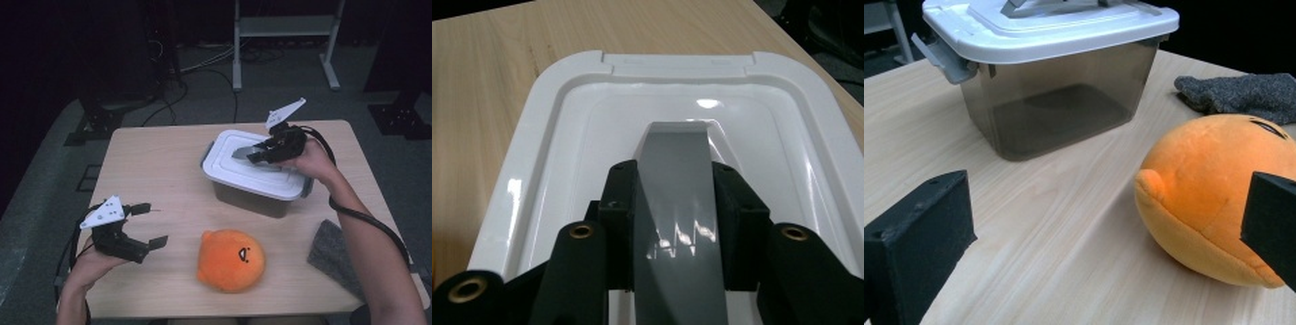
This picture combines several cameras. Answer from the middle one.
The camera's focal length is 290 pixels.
| the white lid at pixel (x=558, y=156) depth | 141 mm. |
| far object the surface at (x=598, y=184) vs the surface at (x=531, y=74) | The surface at (x=531, y=74). |
| 3D distance between the surface at (x=648, y=71) and the white lid at pixel (x=558, y=156) | 76 mm. |
| which nearer the surface at (x=515, y=230) or the surface at (x=625, y=64) | The surface at (x=515, y=230). |
| the surface at (x=625, y=64)–the surface at (x=762, y=148) distance | 93 mm. |
| camera depth of the surface at (x=648, y=71) | 175 mm. |
| the surface at (x=497, y=47) depth (from camera) | 387 mm. |
